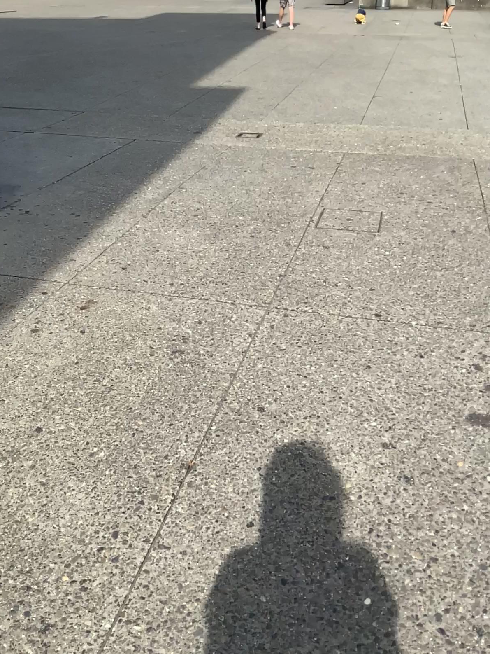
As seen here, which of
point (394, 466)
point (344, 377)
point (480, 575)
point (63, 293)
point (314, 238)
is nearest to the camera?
point (480, 575)

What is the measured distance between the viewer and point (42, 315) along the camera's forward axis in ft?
10.4

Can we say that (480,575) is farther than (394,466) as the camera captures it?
No

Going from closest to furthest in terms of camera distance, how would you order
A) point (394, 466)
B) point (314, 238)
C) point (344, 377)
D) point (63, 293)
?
point (394, 466) < point (344, 377) < point (63, 293) < point (314, 238)

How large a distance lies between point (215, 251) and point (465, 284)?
1414 millimetres

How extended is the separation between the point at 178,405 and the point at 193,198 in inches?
96.9

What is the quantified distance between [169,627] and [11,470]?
32.8 inches

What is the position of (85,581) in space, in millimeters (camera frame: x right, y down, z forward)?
(-440, 701, 1820)

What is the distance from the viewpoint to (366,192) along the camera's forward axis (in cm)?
477

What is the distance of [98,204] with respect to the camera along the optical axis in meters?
4.56

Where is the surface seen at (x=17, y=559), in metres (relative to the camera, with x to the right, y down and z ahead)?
(-0.65, 0.66, 1.88)

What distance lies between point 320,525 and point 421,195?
327 cm

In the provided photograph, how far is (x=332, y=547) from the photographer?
1928 mm

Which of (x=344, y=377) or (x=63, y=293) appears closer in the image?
(x=344, y=377)

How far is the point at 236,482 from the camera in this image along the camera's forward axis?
218cm

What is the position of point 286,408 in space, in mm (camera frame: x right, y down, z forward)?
(159, 311, 2521)

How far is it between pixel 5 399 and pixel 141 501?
32.1 inches

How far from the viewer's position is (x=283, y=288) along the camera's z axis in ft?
11.2

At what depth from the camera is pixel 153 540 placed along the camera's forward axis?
1.95 m

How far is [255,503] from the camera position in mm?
2089

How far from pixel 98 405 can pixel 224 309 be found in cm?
91

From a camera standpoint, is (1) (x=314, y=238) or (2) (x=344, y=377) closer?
(2) (x=344, y=377)

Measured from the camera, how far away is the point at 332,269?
143 inches
